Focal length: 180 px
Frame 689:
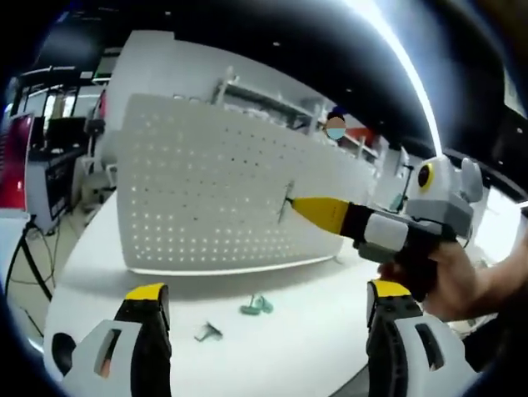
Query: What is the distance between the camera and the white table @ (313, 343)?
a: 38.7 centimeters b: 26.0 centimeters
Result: b
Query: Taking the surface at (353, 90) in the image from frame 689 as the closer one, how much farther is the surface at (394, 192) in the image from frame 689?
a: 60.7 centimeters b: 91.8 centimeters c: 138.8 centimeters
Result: c
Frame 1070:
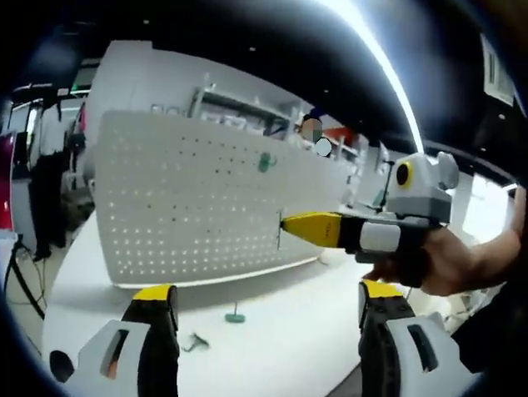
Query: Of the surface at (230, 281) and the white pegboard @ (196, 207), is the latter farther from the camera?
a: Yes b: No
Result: b
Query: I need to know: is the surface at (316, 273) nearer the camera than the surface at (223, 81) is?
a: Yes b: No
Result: a
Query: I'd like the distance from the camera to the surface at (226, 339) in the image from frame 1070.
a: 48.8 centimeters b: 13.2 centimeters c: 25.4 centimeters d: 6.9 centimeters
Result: c
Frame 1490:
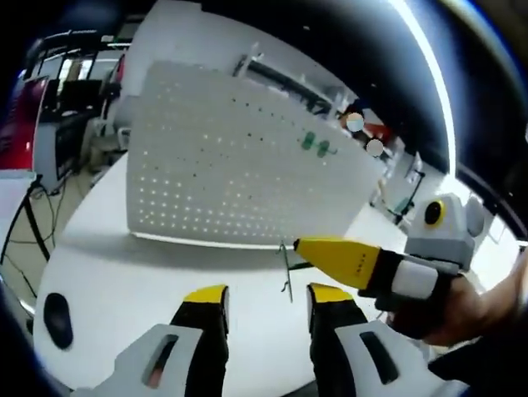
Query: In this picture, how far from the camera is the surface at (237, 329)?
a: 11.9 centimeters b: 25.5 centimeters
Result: b
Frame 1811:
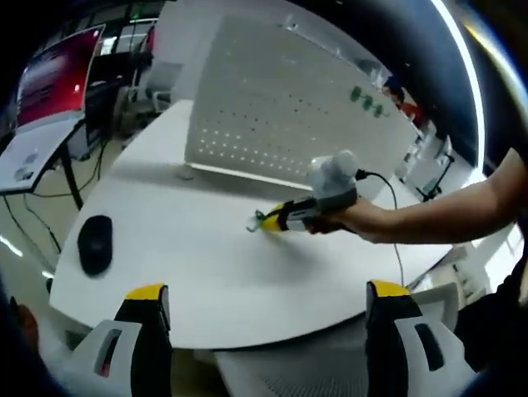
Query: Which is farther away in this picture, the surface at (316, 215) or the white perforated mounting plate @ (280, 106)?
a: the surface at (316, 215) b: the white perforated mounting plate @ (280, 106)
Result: b
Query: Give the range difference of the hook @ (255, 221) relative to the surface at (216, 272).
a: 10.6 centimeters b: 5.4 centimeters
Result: a
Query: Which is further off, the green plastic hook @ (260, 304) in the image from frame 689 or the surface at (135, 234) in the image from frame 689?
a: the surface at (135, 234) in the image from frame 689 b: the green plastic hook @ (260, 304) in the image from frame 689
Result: b
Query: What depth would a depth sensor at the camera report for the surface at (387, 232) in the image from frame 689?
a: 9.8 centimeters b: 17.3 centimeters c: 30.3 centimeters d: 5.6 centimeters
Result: a
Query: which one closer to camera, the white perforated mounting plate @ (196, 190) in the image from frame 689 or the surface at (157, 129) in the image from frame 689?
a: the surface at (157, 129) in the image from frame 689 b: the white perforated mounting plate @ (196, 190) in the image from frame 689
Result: a
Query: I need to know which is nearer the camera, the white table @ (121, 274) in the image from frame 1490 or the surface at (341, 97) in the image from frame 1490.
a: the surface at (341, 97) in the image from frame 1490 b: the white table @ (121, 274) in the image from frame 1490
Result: b
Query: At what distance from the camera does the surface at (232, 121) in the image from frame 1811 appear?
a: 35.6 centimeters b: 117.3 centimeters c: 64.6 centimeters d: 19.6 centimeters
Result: a
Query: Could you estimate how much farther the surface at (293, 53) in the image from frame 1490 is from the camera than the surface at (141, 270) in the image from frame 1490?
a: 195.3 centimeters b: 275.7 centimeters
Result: a
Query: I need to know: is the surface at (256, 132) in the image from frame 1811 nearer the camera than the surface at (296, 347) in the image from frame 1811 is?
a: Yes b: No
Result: b
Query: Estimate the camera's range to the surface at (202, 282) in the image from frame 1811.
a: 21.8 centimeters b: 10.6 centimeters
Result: a
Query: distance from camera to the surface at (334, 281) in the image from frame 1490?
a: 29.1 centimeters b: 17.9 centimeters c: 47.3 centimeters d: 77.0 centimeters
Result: c
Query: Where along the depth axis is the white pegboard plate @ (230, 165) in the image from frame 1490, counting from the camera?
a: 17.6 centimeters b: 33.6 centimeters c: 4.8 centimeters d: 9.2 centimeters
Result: b
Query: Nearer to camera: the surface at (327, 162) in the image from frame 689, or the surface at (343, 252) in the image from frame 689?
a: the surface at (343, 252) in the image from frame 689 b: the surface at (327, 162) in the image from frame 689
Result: b
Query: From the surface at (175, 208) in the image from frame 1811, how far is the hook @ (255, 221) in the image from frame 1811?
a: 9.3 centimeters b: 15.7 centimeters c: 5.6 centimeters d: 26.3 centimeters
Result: b
